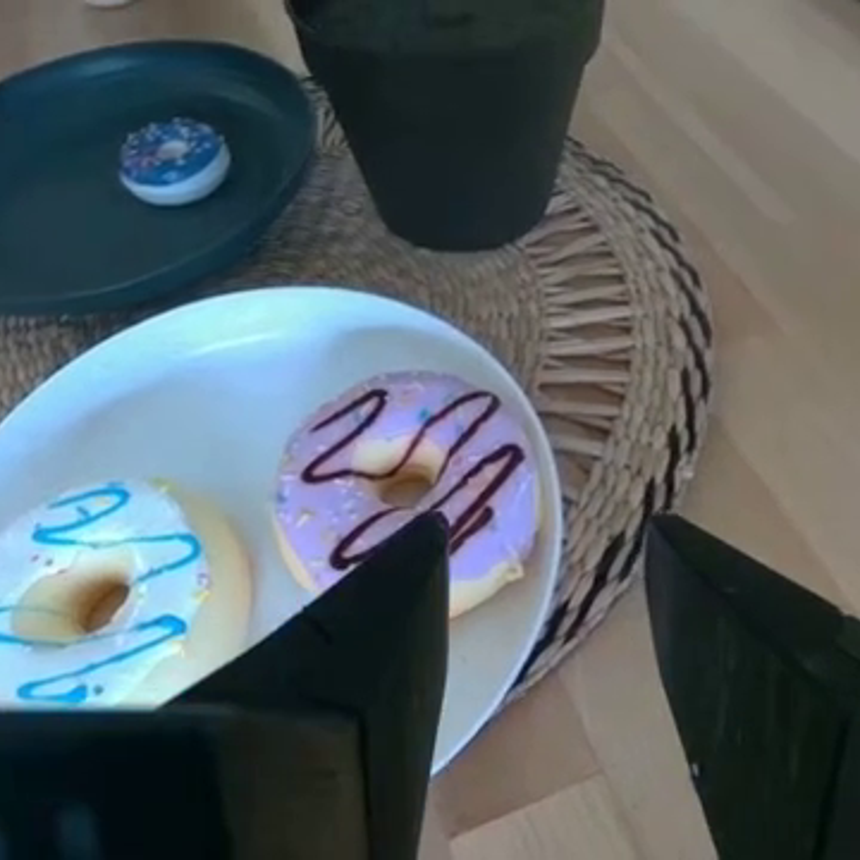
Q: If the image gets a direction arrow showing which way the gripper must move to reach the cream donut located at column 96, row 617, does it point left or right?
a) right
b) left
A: b)
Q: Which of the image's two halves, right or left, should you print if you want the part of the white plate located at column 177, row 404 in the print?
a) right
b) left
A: b)
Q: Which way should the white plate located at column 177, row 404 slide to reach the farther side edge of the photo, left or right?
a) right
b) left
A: a)
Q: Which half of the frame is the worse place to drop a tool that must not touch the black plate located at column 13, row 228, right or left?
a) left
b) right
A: a)
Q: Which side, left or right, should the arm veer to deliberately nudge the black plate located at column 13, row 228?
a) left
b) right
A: a)
